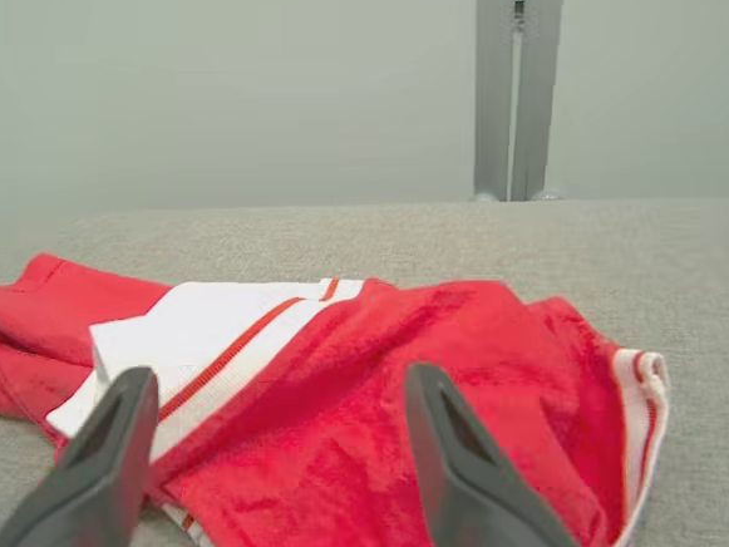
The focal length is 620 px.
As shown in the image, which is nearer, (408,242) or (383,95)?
(408,242)

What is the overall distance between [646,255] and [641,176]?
398mm

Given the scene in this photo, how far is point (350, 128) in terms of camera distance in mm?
725

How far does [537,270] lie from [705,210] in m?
0.125

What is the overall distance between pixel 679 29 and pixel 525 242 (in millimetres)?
386

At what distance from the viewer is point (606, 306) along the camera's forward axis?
0.995ft

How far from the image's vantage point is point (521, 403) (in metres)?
0.194

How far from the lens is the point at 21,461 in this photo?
0.789 ft

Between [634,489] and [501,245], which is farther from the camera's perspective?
[501,245]

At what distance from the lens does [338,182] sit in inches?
29.97

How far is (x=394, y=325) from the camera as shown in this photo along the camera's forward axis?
0.215m

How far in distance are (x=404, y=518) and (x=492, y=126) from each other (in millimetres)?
589

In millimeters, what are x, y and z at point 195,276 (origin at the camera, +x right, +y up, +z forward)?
(-101, -2, 360)

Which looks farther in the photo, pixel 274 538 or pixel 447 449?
pixel 274 538

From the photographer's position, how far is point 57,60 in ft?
2.406

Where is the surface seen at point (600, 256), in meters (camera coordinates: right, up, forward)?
(0.120, 0.008, 0.346)

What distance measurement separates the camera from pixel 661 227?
0.376m

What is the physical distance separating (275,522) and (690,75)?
0.632 meters

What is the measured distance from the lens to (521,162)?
2.366 feet

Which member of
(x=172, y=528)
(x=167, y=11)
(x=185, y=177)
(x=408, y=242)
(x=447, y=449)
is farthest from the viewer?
(x=185, y=177)

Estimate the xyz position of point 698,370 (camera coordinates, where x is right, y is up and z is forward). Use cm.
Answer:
(12.9, -3.9, 26.2)

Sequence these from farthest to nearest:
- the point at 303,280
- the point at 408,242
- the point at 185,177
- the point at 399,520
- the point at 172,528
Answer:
the point at 185,177 > the point at 408,242 > the point at 303,280 > the point at 172,528 > the point at 399,520

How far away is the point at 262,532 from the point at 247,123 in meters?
0.631
